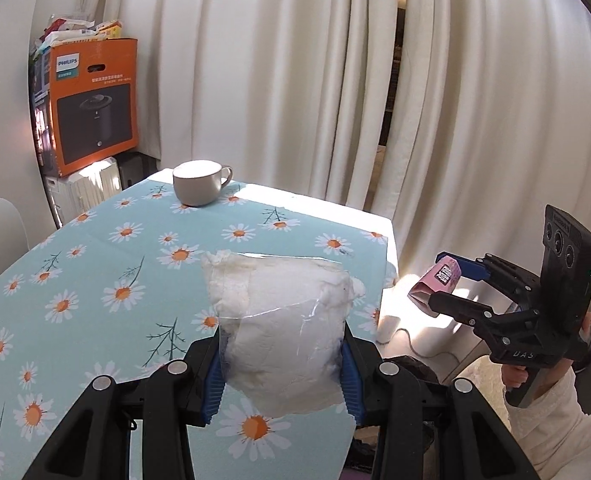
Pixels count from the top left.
[request] Compute the depth of pixel (185, 214) in camera coordinates.
[reply] Roughly 18.1 inches.
[request] Tell me if pixel (409, 265) is beyond 70 inches from the camera.
[reply] No.
[request] please estimate depth for pixel (137, 65)
[reply] That's 33.6 inches.
[request] Let me know the depth of pixel (84, 290).
[reply] Maybe 10.6 inches.
